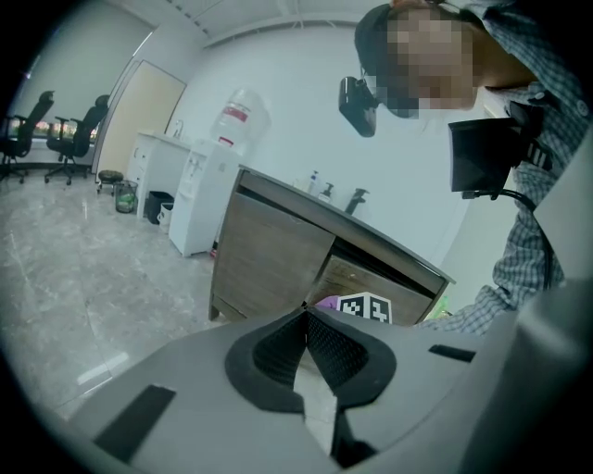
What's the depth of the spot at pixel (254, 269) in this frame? Roughly 46.6 cm.
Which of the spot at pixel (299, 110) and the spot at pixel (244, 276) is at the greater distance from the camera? The spot at pixel (299, 110).
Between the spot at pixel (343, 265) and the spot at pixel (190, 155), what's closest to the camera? The spot at pixel (343, 265).
